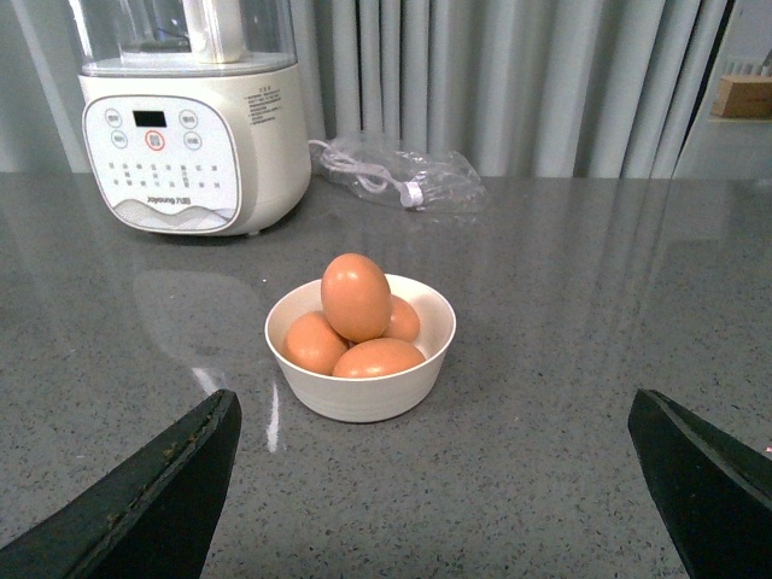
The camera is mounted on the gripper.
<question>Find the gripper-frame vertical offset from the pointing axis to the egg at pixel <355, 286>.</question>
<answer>down: 6.6 centimetres</answer>
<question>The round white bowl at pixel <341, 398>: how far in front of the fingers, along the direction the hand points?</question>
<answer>12.9 centimetres</answer>
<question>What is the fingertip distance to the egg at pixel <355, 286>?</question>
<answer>18.4 centimetres</answer>
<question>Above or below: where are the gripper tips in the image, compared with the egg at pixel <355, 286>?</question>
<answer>below</answer>
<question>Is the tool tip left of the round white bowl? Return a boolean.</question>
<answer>false</answer>
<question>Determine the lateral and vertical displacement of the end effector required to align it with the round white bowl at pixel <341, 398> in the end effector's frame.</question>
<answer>left: 3.4 centimetres / down: 11.6 centimetres</answer>
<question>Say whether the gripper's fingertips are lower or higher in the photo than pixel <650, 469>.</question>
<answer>higher</answer>
